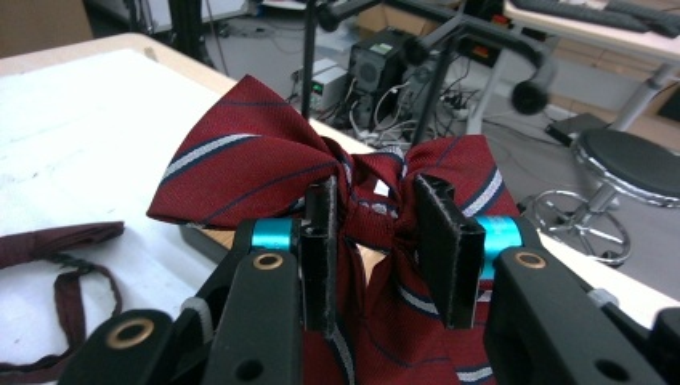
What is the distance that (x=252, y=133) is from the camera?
0.106 metres

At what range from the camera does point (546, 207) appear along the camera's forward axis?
1.368m

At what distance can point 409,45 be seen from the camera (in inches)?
5.57

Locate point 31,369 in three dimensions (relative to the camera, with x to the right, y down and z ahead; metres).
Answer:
(-0.167, 0.097, 0.188)

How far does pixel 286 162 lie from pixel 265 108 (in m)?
0.021

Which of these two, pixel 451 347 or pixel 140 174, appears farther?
pixel 140 174

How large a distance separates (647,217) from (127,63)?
1988mm

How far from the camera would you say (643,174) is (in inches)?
35.62

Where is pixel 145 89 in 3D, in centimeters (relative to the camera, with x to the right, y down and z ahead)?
(-24.3, -12.8, 43.2)

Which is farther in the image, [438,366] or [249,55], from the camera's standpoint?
[249,55]

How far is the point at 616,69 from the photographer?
6.109 feet

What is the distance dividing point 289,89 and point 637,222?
1725 millimetres

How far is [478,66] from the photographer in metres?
2.495

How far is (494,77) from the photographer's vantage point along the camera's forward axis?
158.3 cm

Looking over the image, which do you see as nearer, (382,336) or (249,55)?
(382,336)

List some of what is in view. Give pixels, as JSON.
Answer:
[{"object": "red striped bow tie", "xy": [265, 170]}]

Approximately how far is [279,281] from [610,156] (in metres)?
1.167

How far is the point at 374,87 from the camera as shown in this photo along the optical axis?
4.907ft
